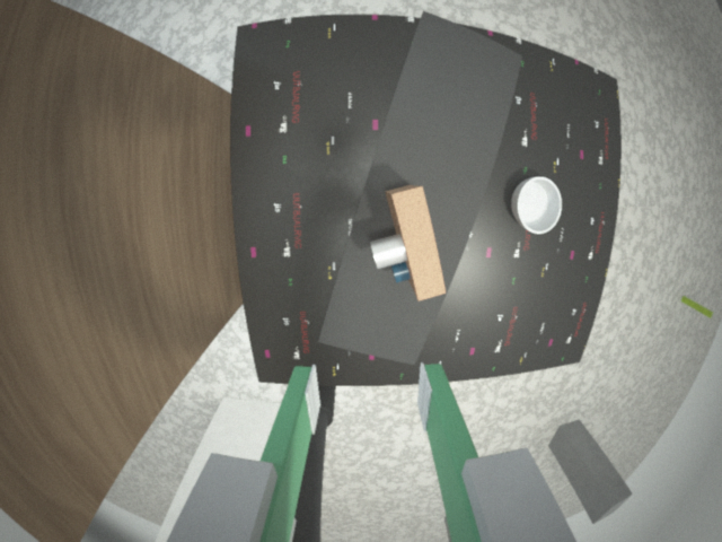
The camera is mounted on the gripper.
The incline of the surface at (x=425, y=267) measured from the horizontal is 0 deg.
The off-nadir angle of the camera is 18 deg.
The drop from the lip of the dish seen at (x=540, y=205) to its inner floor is 34 millimeters.
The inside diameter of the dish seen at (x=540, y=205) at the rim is 99 millimeters.
